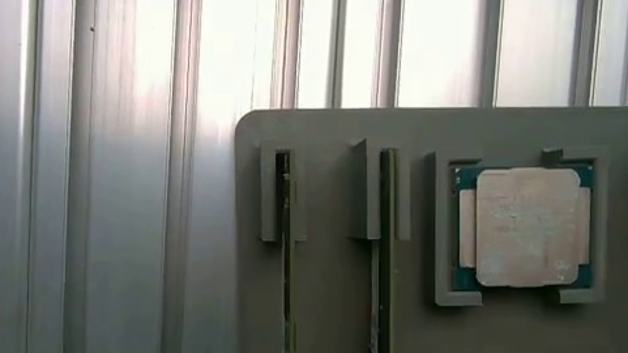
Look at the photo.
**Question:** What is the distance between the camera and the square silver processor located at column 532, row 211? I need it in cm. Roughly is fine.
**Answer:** 19 cm.

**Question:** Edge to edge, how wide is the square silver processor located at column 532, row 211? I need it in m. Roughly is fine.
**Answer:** 0.04 m.

